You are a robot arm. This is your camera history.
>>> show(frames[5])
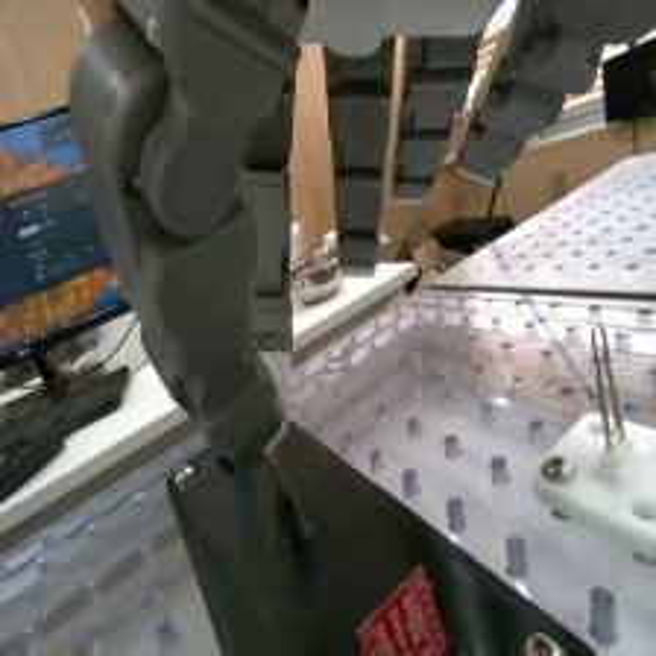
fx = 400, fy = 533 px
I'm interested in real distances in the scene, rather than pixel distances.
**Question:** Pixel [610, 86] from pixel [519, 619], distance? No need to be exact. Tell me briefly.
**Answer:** Roughly 9 ft.

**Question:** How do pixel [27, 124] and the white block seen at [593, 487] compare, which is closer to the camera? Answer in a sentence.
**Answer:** The white block seen at [593, 487] is closer to the camera.

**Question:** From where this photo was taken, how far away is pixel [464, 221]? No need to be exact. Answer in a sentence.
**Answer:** I'd say 9 ft.

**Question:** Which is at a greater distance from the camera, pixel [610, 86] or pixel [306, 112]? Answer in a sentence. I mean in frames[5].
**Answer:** The farther one is pixel [306, 112].

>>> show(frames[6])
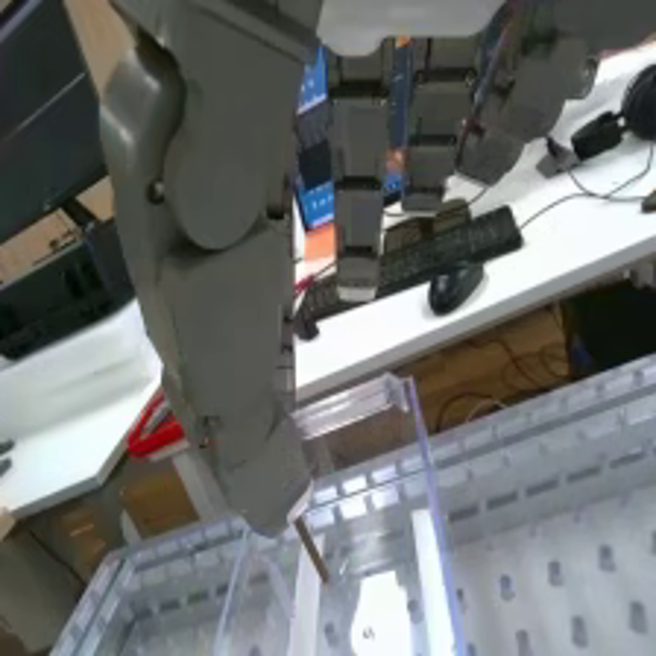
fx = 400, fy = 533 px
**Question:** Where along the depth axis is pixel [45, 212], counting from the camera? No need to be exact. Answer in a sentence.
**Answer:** That's 3 ft.

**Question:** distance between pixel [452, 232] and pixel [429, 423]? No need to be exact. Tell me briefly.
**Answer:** Roughly 3 ft.

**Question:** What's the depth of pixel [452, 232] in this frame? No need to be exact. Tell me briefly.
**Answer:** Estimated at 3 ft.

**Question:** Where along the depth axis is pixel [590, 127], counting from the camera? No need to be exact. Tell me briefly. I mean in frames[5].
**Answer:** Maybe 7 ft.

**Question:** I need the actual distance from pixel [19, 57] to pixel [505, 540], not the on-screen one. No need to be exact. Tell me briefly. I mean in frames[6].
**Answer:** approx 4 ft

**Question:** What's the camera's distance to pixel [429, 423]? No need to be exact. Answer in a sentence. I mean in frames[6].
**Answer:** That's 6 ft.

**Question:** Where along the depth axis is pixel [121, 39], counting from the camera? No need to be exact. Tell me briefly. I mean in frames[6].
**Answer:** Roughly 8 ft.

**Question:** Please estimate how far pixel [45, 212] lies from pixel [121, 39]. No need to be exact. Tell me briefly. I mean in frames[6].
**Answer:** Around 6 ft, point to point.

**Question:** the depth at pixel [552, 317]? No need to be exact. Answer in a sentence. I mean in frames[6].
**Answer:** I'd estimate 6 ft.

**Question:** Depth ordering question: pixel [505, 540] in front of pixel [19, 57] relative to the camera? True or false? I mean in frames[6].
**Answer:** True.

